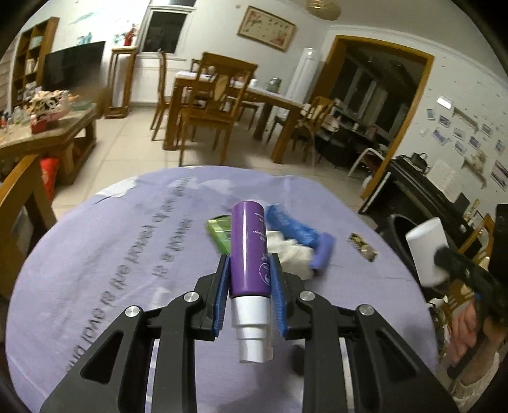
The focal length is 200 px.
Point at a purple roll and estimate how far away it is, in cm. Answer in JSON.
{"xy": [324, 254], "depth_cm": 23.8}
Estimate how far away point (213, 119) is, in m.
1.47
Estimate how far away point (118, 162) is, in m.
1.40
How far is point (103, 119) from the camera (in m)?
1.98
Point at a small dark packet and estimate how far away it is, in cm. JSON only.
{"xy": [363, 249], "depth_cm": 27.9}
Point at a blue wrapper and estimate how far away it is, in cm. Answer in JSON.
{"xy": [290, 224], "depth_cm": 24.3}
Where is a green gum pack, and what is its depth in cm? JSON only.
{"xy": [217, 233], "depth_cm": 20.1}
